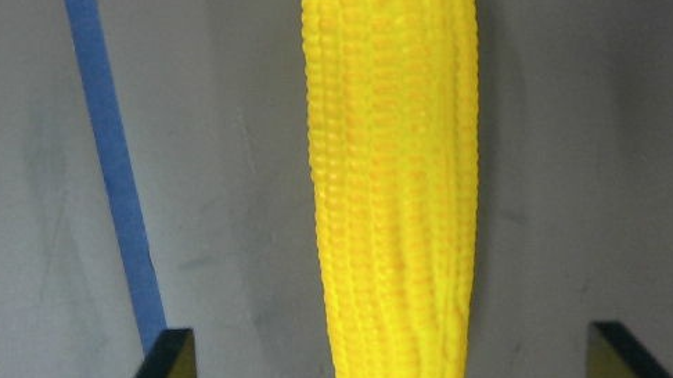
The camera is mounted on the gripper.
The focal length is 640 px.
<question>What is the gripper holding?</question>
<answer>The gripper isn't holding anything; its fingers are open and apart.</answer>
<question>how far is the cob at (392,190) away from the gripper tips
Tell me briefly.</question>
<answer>The Euclidean distance from the gripper fingertips to the cob at (392,190) is 38 mm.</answer>
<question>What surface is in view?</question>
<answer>A plain gray surface with a blue stripe.</answer>
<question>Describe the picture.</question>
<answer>A yellow ear of corn lies on a gray surface beside a blue stripe, with dark gripper fingertips at the lower left and right edges.</answer>
